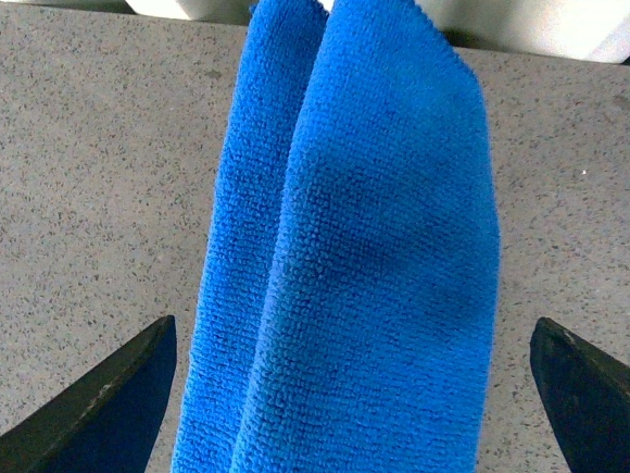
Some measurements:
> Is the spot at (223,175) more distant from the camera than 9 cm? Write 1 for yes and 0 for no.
1
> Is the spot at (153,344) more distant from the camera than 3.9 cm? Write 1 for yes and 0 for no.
1
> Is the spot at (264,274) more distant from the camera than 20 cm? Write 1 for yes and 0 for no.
0
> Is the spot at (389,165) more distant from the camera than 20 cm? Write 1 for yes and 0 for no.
0
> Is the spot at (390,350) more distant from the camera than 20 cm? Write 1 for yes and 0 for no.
0
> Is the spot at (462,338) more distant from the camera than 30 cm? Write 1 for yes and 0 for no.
0
